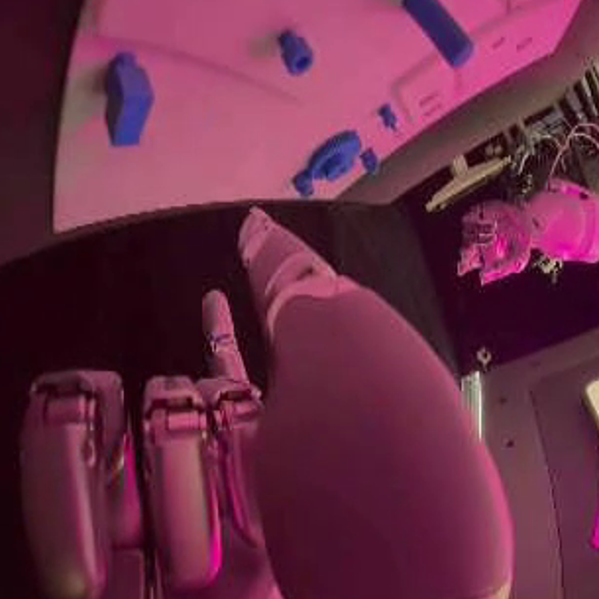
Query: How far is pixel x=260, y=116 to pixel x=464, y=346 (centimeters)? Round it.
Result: 286cm
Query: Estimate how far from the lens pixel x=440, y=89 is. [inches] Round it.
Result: 9in
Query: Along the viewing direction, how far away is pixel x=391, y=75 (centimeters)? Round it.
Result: 19cm
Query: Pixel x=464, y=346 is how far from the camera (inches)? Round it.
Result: 95in
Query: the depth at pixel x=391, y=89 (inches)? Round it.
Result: 8in
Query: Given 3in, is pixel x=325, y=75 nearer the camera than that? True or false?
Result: false
